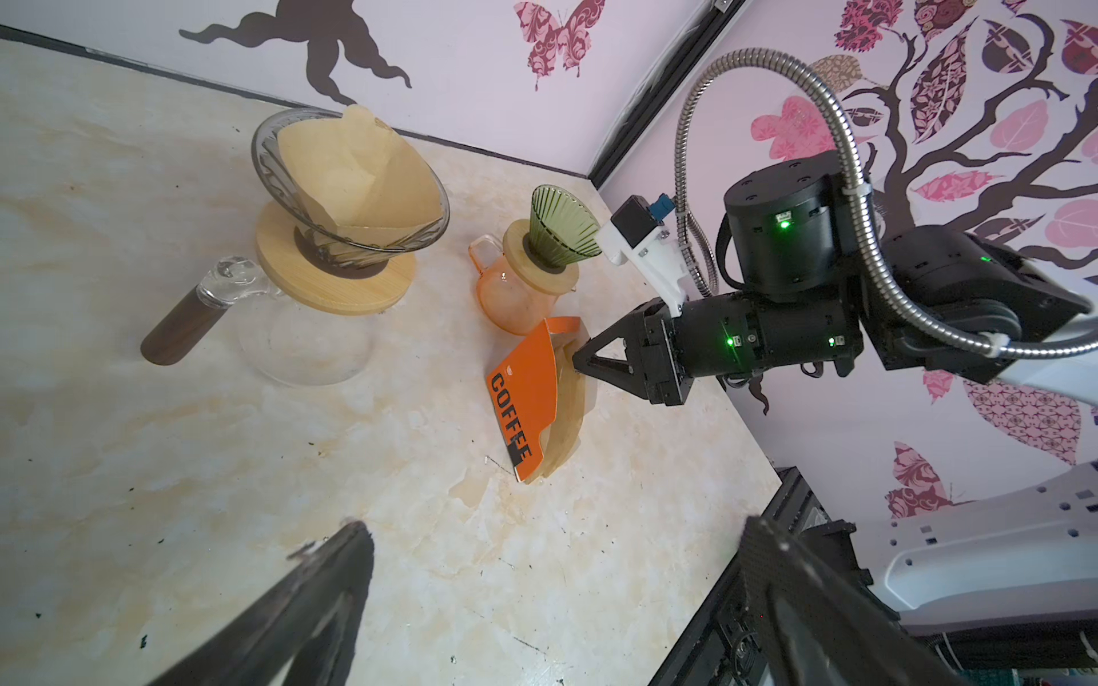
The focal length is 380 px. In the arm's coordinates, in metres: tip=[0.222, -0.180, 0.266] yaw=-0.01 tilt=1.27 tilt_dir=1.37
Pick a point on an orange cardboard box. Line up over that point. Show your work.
Orange cardboard box: pixel (526, 392)
Where the gripper would land: (345, 652)
Gap right in the image ≈ 0.094 m
Gap up in the image ≈ 0.187 m
Image right, in the arm's axes = (cos(yaw), sin(yaw)) = (cos(-0.01), sin(-0.01)) = (1.000, -0.010)
Image up, in the arm's axes = (-sin(yaw), cos(yaw)) = (0.010, 1.000)
Move = gap right × image right + gap up × image up = 0.094 × (1.000, -0.010) + 0.187 × (0.010, 1.000) = (0.096, 0.186) m
Goal = tip + move = (0.222, -0.180) + (0.096, 0.186) = (0.318, 0.006) m
Length of the move = √(0.096² + 0.186²) = 0.209 m
Already lined up (within 0.02 m)? 0.209 ≥ 0.02, so no
